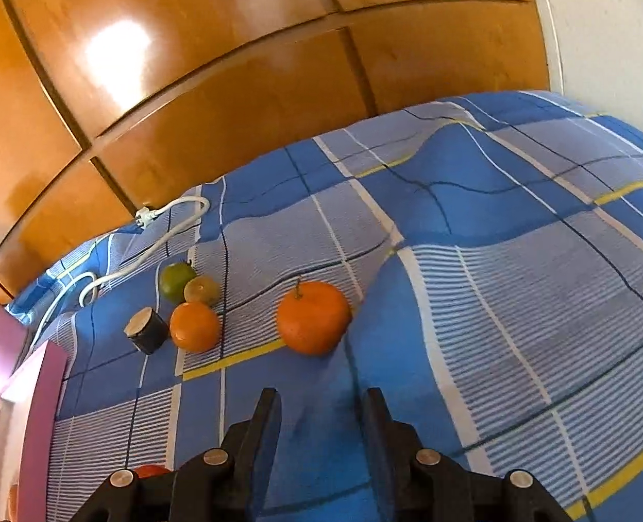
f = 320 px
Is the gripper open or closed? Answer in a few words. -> It is open
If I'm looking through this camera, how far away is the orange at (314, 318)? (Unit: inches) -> 5.9 inches.
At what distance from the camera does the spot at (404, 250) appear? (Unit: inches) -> 6.4 inches.
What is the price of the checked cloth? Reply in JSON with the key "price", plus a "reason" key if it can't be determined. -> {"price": null, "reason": "The photo doesn't show what the cloth cost, so I can't tell."}
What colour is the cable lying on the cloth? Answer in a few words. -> White
